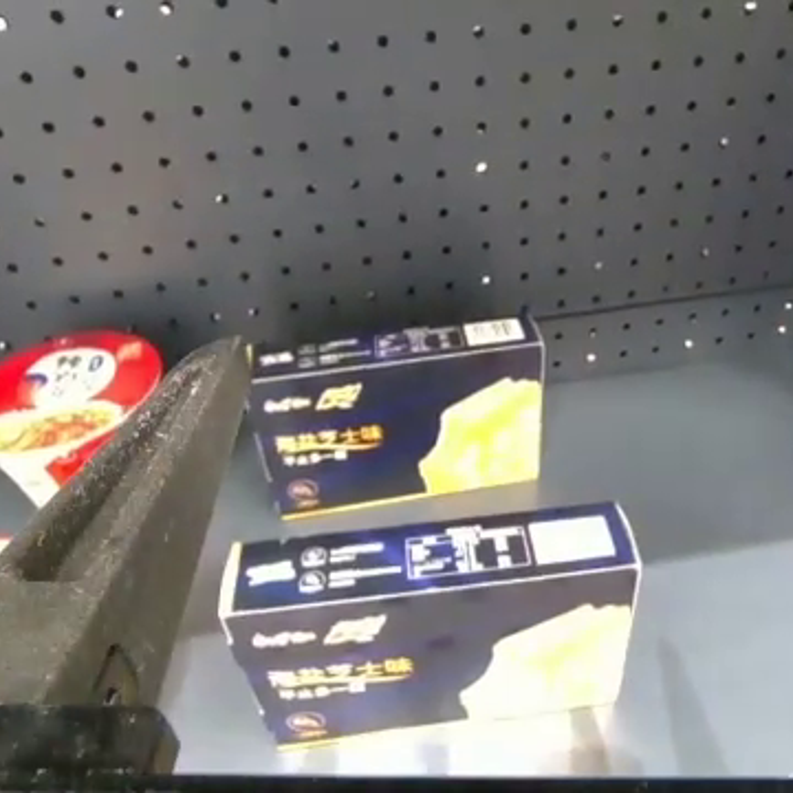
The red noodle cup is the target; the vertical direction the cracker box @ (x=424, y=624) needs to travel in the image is up.
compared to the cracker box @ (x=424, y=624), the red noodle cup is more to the left in this shot.
